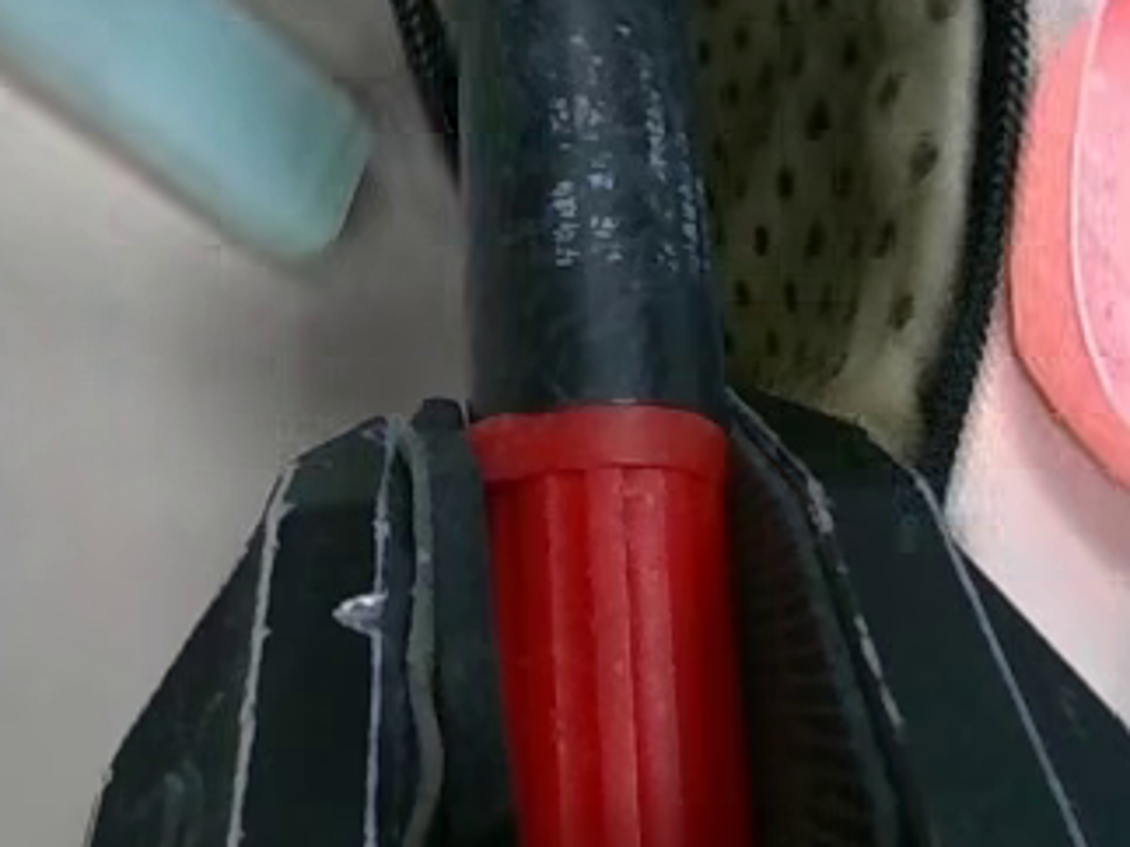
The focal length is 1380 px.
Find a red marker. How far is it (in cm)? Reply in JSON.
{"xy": [568, 131], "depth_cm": 10.1}
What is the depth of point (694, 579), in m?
0.08
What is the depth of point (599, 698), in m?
0.08
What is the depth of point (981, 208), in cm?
12.4
